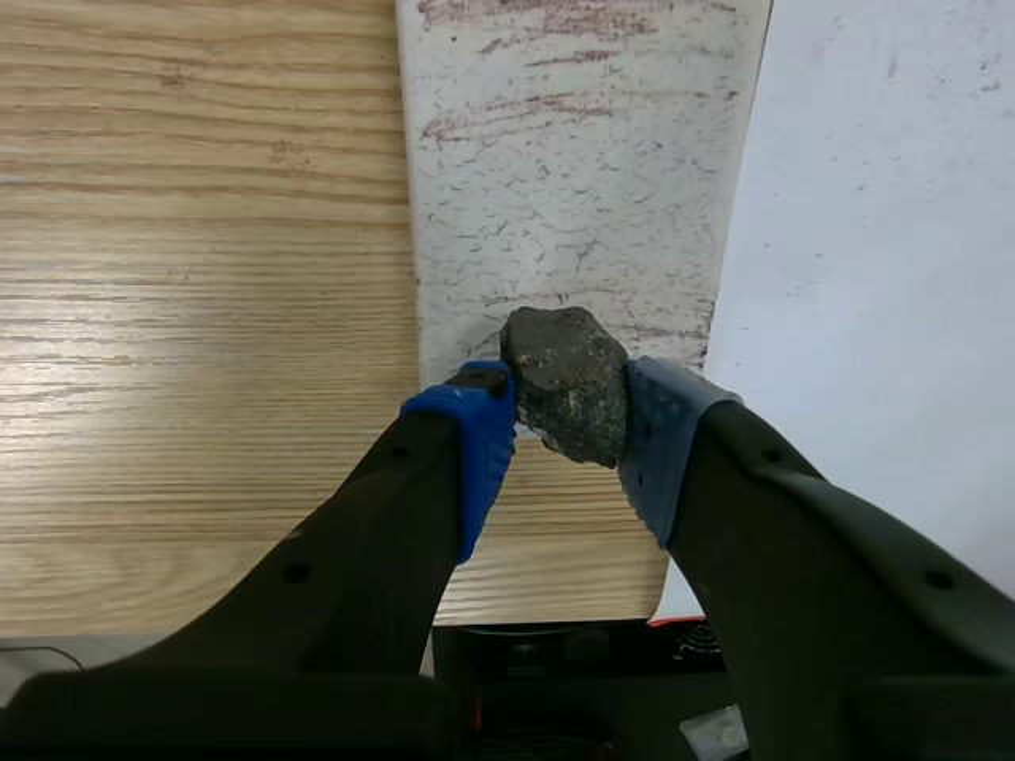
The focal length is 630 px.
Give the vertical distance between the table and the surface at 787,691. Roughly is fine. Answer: 74 mm
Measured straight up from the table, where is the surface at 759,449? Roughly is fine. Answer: 50 mm
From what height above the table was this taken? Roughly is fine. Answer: 127 mm
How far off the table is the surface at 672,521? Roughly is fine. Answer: 39 mm
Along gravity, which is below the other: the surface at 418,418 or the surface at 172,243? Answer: The surface at 172,243
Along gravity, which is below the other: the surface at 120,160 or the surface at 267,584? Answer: The surface at 120,160
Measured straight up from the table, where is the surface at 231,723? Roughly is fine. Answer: 96 mm
